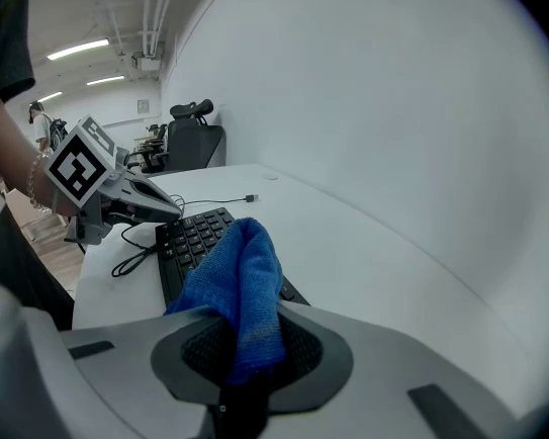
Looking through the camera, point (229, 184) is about 43.9 centimeters away.
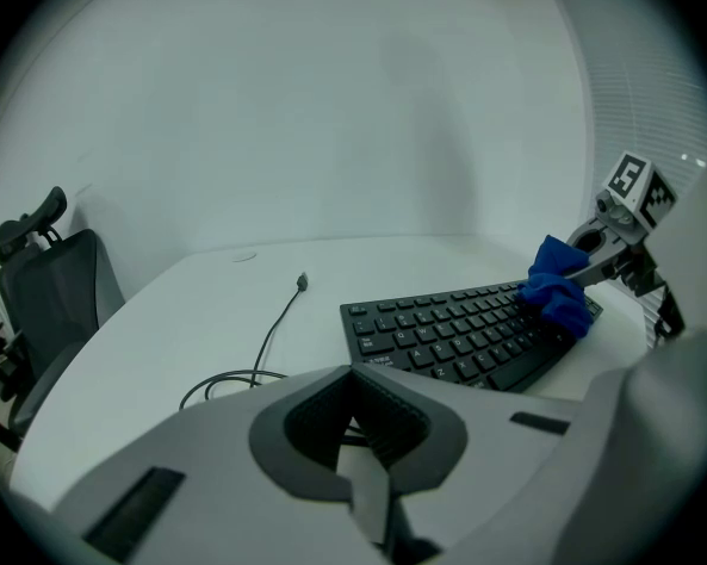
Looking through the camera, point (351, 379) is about 9.5 centimeters away.
